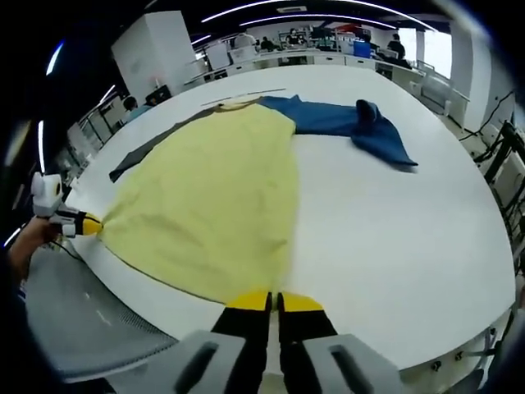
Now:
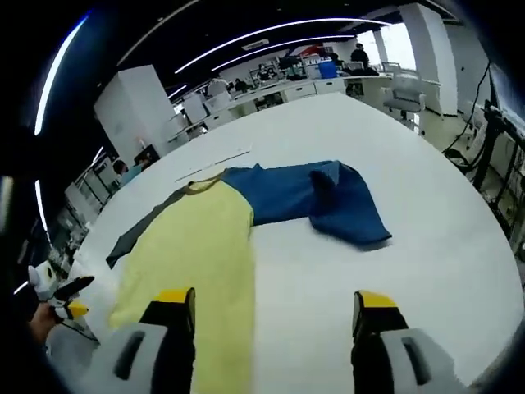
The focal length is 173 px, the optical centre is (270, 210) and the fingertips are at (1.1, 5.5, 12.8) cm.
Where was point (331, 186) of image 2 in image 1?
[372, 118]
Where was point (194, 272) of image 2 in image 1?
[224, 169]
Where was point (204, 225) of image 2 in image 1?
[239, 131]
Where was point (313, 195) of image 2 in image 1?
[355, 121]
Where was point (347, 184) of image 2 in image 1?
[381, 125]
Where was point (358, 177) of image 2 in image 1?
[390, 124]
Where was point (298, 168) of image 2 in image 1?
[336, 106]
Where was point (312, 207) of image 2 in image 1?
[353, 129]
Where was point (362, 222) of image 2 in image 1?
[394, 150]
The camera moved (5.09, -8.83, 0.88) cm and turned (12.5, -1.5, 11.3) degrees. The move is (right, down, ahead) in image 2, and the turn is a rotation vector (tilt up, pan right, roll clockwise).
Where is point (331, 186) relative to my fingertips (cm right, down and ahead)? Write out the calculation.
Same point in image 1: (372, 118)
Lens distortion: too large to triangulate
Depth ≈ 22.3 cm
Right of the camera ≈ 8.2 cm
Down from the camera ≈ -3.2 cm
Offset = (right, down, depth) - fingertips = (8.2, -3.2, 22.3) - (1.1, 5.5, 12.8) = (7.1, -8.7, 9.5) cm
If I closed now, would that point be between the fingertips? no
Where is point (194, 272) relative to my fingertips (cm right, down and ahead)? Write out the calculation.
Same point in image 1: (224, 169)
Lens distortion: too large to triangulate
Depth ≈ 22.2 cm
Right of the camera ≈ -11.1 cm
Down from the camera ≈ 9.0 cm
Offset = (right, down, depth) - fingertips = (-11.1, 9.0, 22.2) - (1.1, 5.5, 12.8) = (-12.2, 3.5, 9.4) cm
If I closed now, would that point be between the fingertips? no
